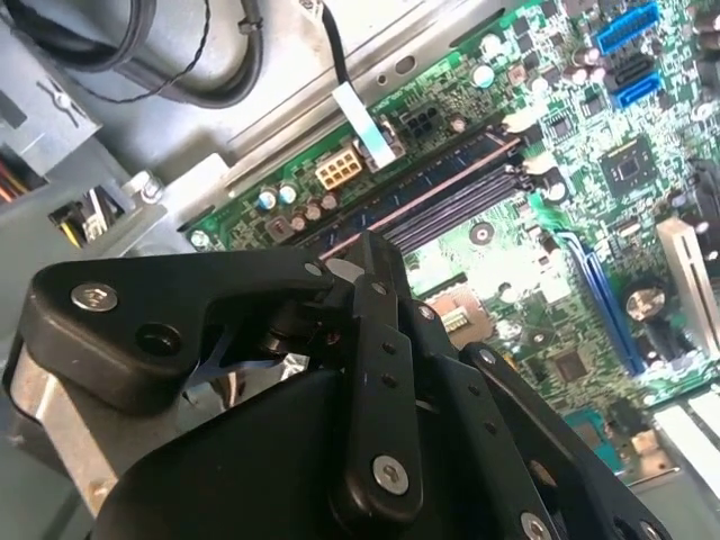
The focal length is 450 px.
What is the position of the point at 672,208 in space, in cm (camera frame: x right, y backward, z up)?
(15.1, -21.3, 2.9)

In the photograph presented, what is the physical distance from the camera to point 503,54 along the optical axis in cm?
18.1

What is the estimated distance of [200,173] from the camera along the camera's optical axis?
208 millimetres

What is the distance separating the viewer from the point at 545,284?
23.2 cm

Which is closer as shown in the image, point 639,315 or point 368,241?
point 368,241

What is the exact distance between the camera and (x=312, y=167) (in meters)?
0.202

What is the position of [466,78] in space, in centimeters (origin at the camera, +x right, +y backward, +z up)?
(4.5, -18.5, 8.0)

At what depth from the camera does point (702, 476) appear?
23.4 cm

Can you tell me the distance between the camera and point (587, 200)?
8.30 inches

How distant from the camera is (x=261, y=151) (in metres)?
0.208

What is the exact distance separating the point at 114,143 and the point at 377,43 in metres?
0.132

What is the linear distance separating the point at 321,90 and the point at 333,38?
0.026 metres

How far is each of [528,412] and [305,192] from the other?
142mm

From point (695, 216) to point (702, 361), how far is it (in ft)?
0.326

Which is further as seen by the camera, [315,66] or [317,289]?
[315,66]

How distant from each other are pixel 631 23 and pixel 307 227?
0.509 ft

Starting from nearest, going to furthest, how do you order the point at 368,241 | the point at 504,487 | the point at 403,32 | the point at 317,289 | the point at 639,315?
the point at 504,487
the point at 317,289
the point at 368,241
the point at 403,32
the point at 639,315

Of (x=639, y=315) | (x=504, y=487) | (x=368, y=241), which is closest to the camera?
(x=504, y=487)

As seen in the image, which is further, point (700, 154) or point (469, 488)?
point (700, 154)

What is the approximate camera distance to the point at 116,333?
0.066m

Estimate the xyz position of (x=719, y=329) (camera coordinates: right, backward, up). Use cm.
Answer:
(18.9, -23.1, -3.1)

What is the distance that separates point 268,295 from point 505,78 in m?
0.146

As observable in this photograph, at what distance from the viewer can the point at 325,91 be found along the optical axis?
0.658 ft
